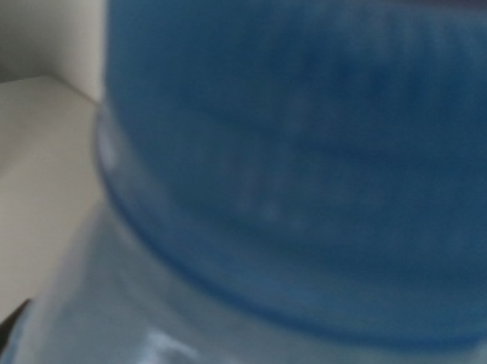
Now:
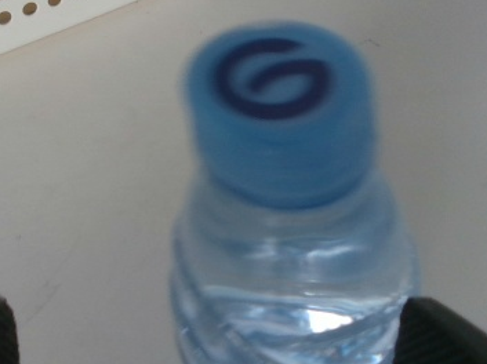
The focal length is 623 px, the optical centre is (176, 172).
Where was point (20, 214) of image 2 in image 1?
out of view
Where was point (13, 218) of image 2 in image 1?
out of view
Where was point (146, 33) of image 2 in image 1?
out of view
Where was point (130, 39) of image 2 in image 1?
out of view
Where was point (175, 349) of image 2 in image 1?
out of view
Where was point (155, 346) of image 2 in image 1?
out of view
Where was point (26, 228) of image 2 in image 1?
out of view
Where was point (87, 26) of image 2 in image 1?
out of view
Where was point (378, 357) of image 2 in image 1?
out of view
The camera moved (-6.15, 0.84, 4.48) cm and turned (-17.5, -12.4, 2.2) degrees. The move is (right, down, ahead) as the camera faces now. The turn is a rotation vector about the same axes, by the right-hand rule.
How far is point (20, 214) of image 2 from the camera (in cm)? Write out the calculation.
Same point in image 1: out of view, so can't triangulate
Depth by eye ≈ 29.9 cm
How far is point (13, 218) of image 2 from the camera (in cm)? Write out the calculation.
Same point in image 1: out of view, so can't triangulate
Depth by eye ≈ 29.8 cm
